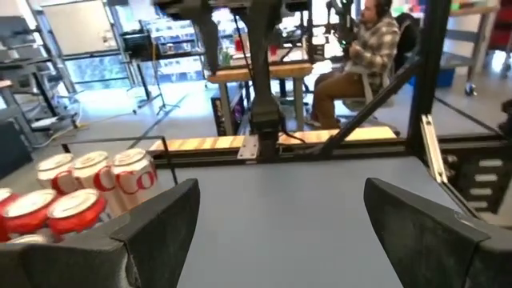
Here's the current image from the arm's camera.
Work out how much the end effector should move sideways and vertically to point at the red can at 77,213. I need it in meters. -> 0.230 left, 0.127 down
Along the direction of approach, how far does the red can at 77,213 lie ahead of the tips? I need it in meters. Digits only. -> 0.167
